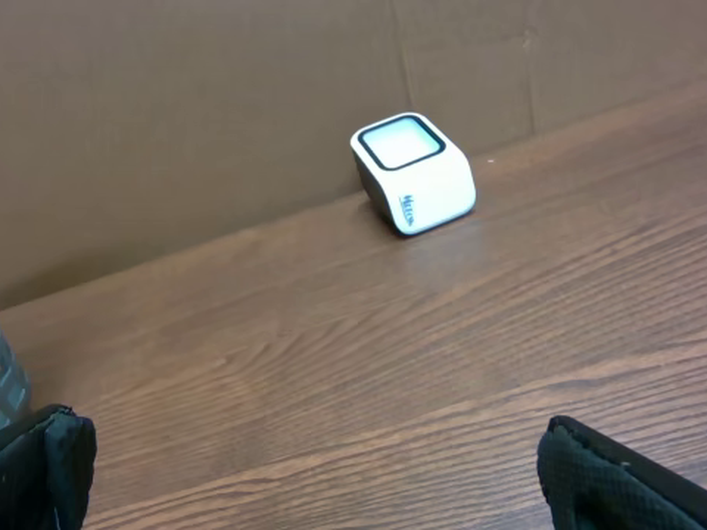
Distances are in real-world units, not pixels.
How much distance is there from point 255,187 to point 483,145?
29.7 cm

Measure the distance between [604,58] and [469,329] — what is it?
43.7cm

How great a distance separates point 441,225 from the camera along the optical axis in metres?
0.492

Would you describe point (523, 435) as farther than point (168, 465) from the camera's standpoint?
No

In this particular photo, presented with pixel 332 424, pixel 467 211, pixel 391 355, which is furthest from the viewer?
pixel 467 211

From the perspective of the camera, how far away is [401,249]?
0.472 meters

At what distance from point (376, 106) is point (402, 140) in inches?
4.01

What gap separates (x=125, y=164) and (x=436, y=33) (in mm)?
402

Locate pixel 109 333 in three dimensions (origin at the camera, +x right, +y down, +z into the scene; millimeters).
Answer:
(-257, 72, 483)

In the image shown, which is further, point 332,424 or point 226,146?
point 226,146

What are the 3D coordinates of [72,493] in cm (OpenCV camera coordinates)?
(-5.4, 4.4, 8.7)

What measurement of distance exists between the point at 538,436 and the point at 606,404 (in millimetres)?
43

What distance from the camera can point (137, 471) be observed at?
31.5cm

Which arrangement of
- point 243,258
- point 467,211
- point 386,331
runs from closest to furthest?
1. point 386,331
2. point 467,211
3. point 243,258

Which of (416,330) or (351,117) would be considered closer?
(416,330)

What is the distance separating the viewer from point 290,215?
2.022 feet

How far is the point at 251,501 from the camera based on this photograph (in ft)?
0.907

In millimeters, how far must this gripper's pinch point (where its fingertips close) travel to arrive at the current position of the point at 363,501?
192

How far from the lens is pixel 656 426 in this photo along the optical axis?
0.260 meters

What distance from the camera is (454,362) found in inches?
13.05

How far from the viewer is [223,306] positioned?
46.9 centimetres

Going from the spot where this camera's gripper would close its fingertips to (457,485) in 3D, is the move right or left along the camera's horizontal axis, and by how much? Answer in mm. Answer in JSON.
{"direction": "right", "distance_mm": 64}

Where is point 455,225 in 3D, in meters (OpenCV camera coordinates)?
(0.100, -0.039, 0.484)

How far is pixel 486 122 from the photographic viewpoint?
2.007 ft

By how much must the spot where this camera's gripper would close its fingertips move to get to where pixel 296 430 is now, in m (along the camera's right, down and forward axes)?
(-0.029, 0.075, 0.219)

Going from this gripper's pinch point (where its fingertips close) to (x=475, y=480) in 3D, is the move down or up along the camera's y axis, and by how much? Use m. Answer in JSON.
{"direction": "down", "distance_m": 0.080}

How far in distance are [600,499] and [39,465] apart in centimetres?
9.5
